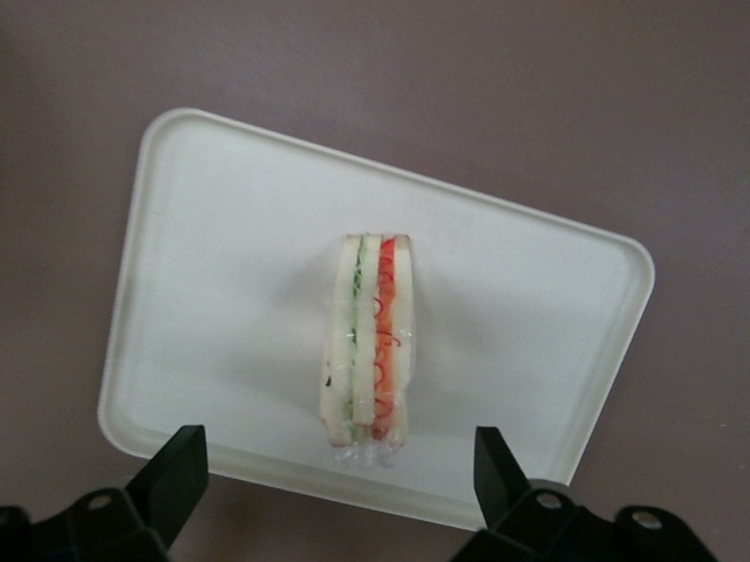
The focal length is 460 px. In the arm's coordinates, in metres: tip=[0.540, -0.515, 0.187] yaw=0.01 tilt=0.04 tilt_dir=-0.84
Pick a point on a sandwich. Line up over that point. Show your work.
Sandwich: pixel (369, 340)
Spot straight below the gripper: (351, 332)
Offset right in the image ≈ 0.011 m
Offset up in the image ≈ -0.004 m
Image right, in the arm's axes = (cos(yaw), sin(yaw)) = (cos(0.01), sin(0.01)) = (1.000, 0.010)
Image up, in the arm's axes = (-sin(yaw), cos(yaw)) = (-0.010, 1.000)
Move = offset right * image right + offset up * image up = 0.011 * (1.000, 0.010) + (-0.004) * (-0.010, 1.000) = (0.011, -0.004) m
Goal = tip + move = (0.540, -0.515) + (0.011, -0.004) = (0.551, -0.519) m
Distance to move = sqrt(0.011^2 + (-0.004)^2) = 0.012 m
Lined up before the move (within 0.02 m)? 0.012 < 0.02, so yes
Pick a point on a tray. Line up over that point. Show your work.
Tray: pixel (224, 294)
Spot straight below the gripper: (351, 332)
Offset right in the image ≈ -0.096 m
Offset up in the image ≈ 0.013 m
Image right, in the arm's axes = (cos(yaw), sin(yaw)) = (cos(0.01), sin(0.01)) = (1.000, 0.010)
Image up, in the arm's axes = (-sin(yaw), cos(yaw)) = (-0.010, 1.000)
Move = offset right * image right + offset up * image up = -0.096 * (1.000, 0.010) + 0.013 * (-0.010, 1.000) = (-0.096, 0.012) m
Goal = tip + move = (0.540, -0.515) + (-0.096, 0.012) = (0.444, -0.503) m
Distance to move = sqrt((-0.096)^2 + 0.012^2) = 0.097 m
Lined up before the move (within 0.02 m)? 0.097 >= 0.02, so no
